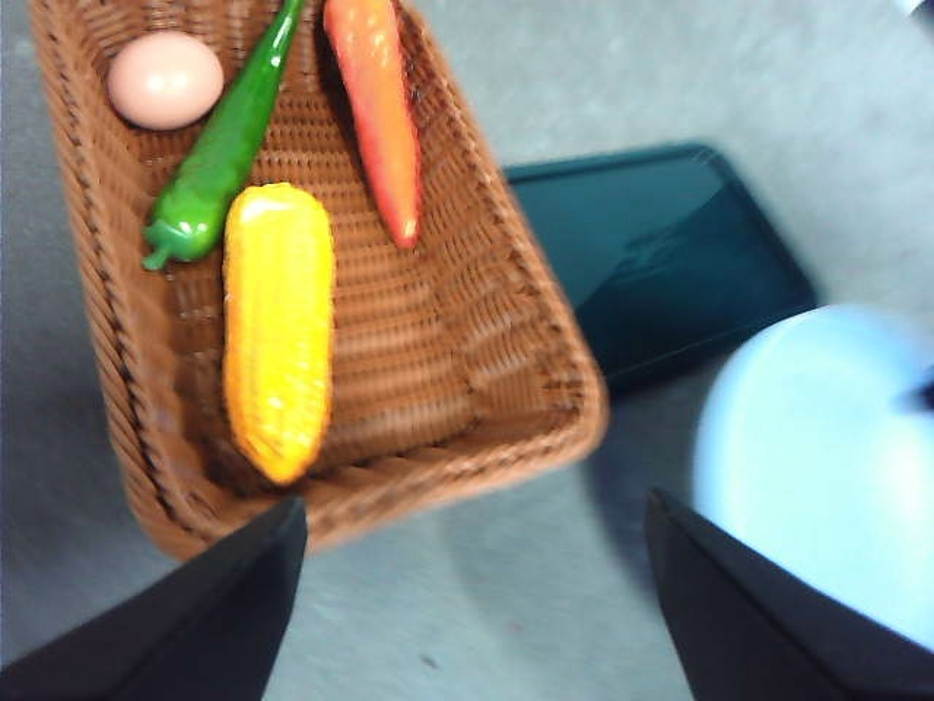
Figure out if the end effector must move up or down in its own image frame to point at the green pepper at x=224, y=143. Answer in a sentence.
Move the hand up.

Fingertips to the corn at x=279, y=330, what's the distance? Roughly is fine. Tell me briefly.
Looks like 7 inches.

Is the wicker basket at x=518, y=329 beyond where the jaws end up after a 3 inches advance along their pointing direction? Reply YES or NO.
YES

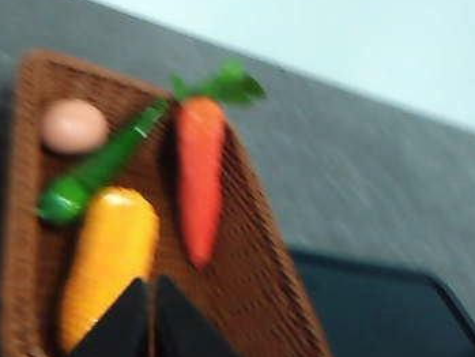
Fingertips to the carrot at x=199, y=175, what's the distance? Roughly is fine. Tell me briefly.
Looks like 14 inches.

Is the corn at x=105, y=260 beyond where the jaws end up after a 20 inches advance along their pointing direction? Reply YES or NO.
NO

